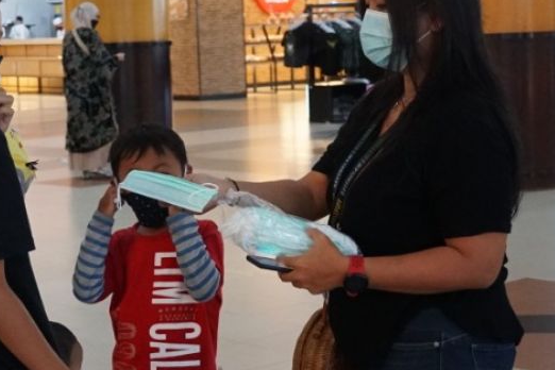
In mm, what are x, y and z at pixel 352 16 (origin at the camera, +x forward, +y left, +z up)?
(19563, -1074, 2431)

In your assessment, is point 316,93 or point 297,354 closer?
point 297,354

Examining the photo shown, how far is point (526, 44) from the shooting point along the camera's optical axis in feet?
34.0

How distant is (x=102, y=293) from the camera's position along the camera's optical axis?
124 inches

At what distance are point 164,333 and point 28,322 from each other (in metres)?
1.00

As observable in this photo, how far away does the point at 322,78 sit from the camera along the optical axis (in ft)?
55.9

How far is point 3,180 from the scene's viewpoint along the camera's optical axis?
6.82 feet

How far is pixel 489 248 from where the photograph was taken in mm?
2181

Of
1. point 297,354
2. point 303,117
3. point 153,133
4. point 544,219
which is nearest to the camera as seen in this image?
point 297,354

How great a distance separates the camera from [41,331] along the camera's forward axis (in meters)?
2.25

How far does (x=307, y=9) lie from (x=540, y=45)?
20.7ft

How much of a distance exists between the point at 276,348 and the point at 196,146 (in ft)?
29.5

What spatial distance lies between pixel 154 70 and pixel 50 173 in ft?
5.49

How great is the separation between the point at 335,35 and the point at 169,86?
2745 millimetres

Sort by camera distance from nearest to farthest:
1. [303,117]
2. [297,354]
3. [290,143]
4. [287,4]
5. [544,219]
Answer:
[297,354] < [544,219] < [290,143] < [303,117] < [287,4]

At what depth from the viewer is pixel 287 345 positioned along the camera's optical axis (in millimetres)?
5901

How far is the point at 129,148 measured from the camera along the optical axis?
9.97 ft

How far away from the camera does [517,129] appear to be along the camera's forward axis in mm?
2278

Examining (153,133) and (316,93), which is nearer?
(153,133)

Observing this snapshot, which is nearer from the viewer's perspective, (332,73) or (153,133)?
(153,133)

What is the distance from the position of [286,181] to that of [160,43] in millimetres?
10973

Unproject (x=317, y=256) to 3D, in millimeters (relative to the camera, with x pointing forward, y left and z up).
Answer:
(2144, -63, -114)

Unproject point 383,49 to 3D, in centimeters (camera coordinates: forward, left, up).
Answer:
(246, -19, 25)
